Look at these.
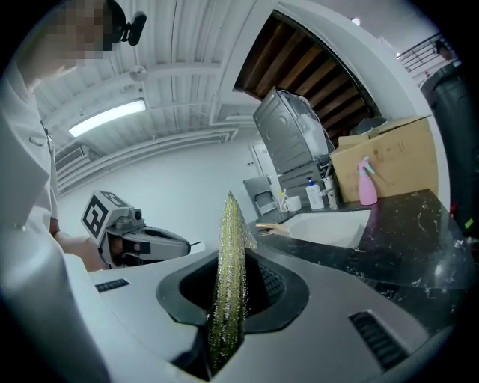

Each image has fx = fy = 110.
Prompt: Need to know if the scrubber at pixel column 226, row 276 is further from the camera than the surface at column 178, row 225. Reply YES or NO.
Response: NO

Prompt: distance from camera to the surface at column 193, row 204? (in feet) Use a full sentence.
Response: The z-distance from the camera to the surface at column 193, row 204 is 7.4 ft.

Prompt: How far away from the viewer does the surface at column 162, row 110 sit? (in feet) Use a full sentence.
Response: Measured from the camera, the surface at column 162, row 110 is 5.0 ft away.

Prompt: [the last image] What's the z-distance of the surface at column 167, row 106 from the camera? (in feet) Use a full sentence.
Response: The surface at column 167, row 106 has a depth from the camera of 4.4 ft.

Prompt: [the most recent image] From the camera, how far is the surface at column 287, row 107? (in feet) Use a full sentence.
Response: Along the camera's viewing axis, the surface at column 287, row 107 is 2.9 ft out.

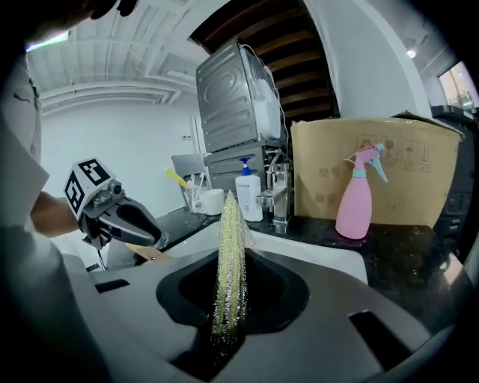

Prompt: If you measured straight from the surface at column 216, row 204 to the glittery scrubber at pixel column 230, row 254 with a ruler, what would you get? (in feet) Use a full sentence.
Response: The segment joining the surface at column 216, row 204 and the glittery scrubber at pixel column 230, row 254 has a length of 1.2 ft.

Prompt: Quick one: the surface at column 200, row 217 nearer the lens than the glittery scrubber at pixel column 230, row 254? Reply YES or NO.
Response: NO

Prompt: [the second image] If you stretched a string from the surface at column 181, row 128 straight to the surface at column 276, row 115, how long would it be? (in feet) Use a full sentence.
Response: The surface at column 276, row 115 lies at a distance from the surface at column 181, row 128 of about 6.9 ft.

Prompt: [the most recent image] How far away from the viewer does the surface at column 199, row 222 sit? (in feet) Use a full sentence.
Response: The picture puts the surface at column 199, row 222 at a depth of 1.3 ft.

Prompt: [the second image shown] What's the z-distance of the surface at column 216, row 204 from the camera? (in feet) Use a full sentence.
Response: The range from the camera to the surface at column 216, row 204 is 1.4 ft.

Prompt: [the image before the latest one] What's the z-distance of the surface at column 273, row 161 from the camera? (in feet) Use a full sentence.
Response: The surface at column 273, row 161 has a depth from the camera of 4.2 ft.

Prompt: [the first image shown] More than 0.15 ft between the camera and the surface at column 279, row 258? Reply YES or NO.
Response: YES

